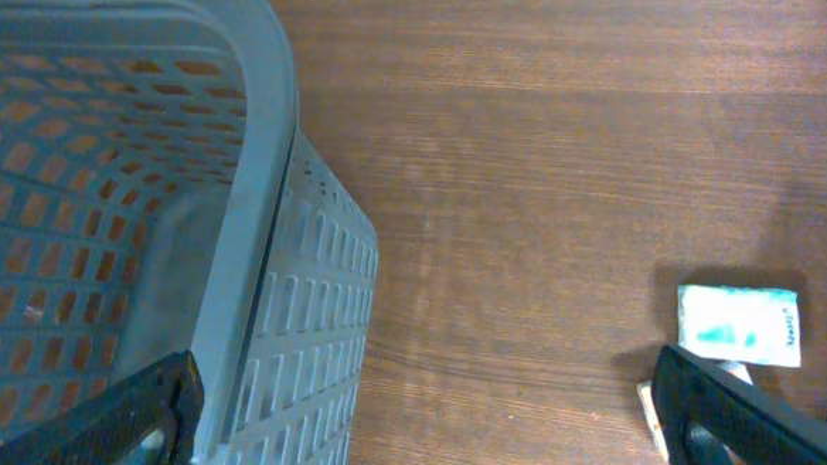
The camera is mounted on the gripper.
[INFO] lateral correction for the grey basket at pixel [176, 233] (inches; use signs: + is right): -9.6
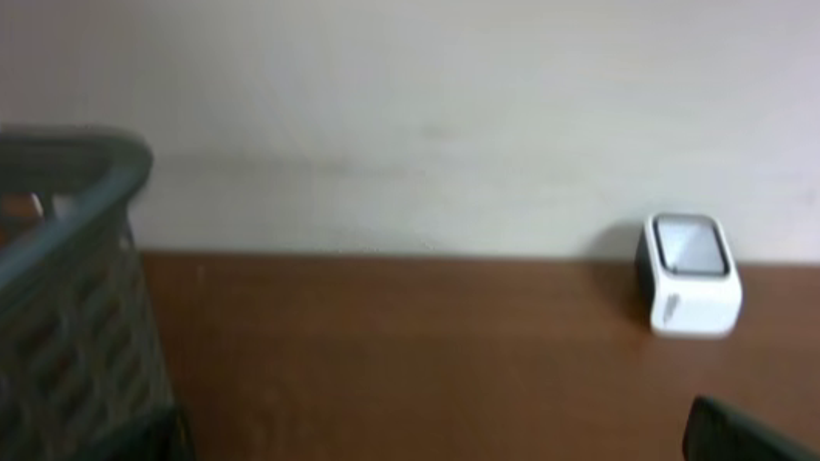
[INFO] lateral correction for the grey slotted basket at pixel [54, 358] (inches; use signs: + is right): -7.0
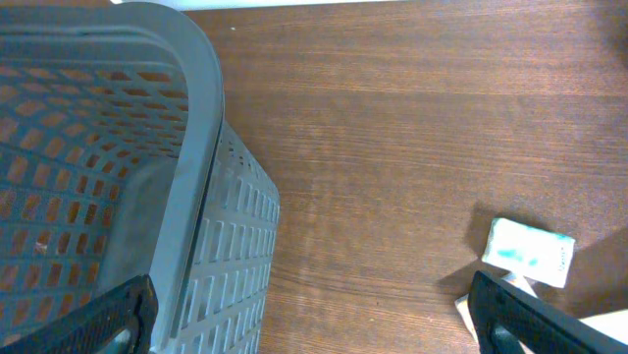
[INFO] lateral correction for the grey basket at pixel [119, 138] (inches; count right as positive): -9.3
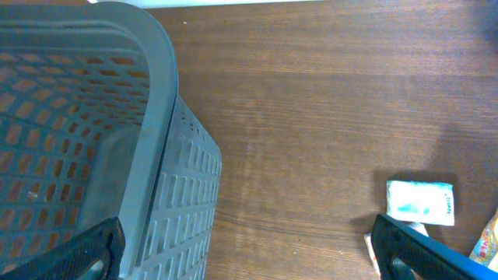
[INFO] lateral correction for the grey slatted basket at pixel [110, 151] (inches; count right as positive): -9.9
